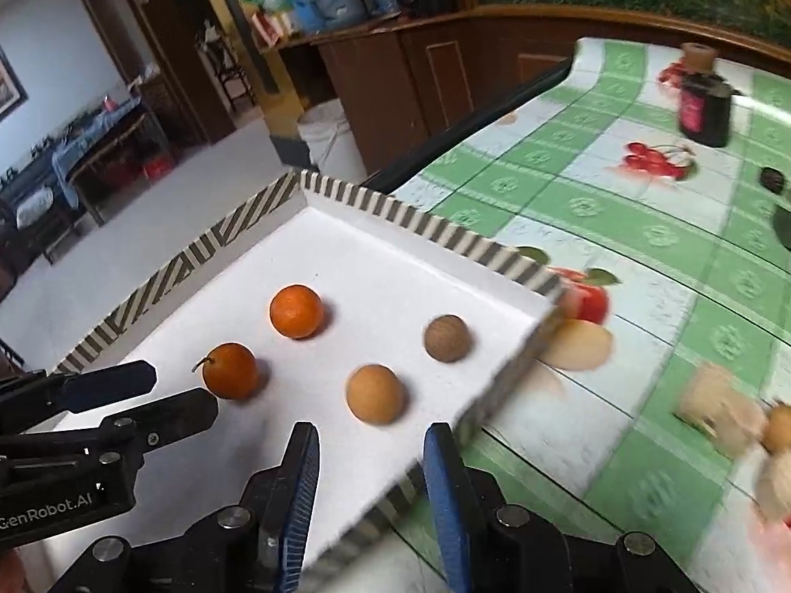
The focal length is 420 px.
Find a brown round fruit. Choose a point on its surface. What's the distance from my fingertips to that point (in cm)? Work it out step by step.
Where the fingertips would meet: pixel (367, 447), depth ≈ 12.9 cm
Brown round fruit: pixel (374, 392), depth ≈ 18.7 cm
Ahead = object depth - fingertip depth = 18.7 - 12.9 = 5.8 cm
Right of the fingertips ≈ 0.3 cm
Down from the fingertips ≈ -0.9 cm
Straight-line distance = √(ahead² + right² + down²) = √(5.8² + 0.3² + (-0.9)²) = 5.9 cm
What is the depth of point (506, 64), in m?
1.092
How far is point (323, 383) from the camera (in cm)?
22.4
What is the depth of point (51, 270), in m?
2.871
